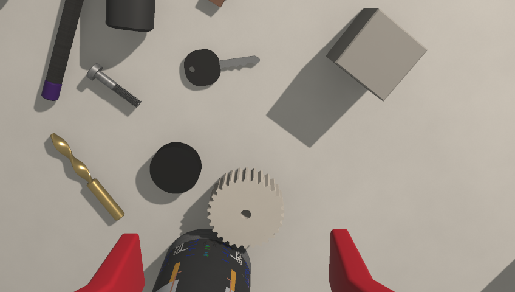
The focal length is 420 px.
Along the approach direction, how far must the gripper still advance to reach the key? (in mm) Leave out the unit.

144

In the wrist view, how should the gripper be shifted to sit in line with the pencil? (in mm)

left: 116, then up: 62

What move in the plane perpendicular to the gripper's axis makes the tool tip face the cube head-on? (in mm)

right: 77, then up: 64

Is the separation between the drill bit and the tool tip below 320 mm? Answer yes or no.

Yes.

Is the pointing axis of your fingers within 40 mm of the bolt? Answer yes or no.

No.

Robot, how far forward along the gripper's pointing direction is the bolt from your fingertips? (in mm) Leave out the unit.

140

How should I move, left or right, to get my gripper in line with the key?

left

